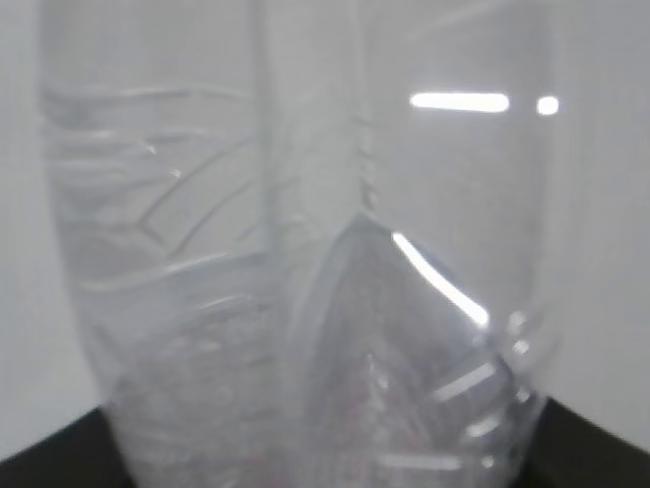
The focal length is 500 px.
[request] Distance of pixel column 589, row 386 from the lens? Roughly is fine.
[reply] 12 in, roughly.
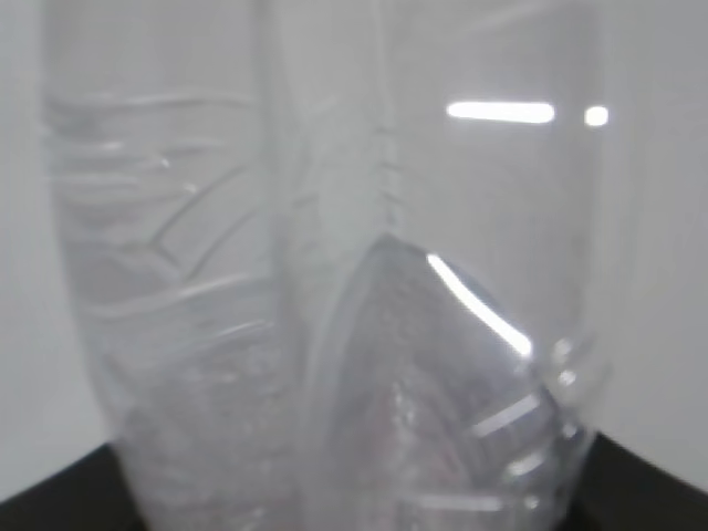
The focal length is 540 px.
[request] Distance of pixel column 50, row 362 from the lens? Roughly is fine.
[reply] 13 in, roughly.
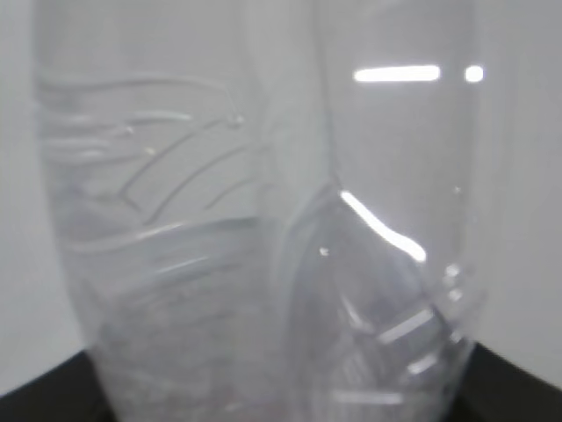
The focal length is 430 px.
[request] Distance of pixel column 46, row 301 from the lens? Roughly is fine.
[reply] 14 in, roughly.
